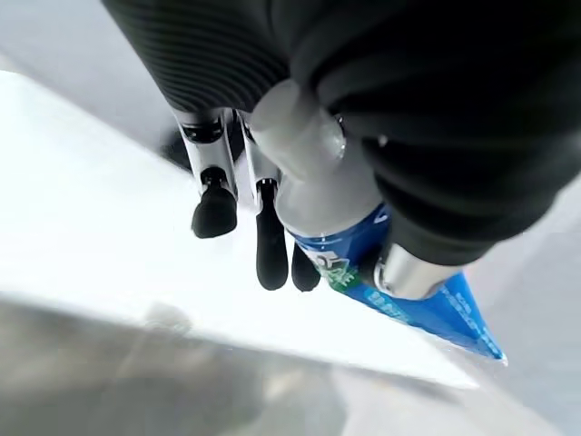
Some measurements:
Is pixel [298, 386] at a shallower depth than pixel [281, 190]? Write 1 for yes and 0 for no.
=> 0
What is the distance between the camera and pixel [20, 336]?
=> 13.9 centimetres
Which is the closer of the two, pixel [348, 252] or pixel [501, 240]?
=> pixel [501, 240]
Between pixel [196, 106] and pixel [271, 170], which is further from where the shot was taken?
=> pixel [271, 170]
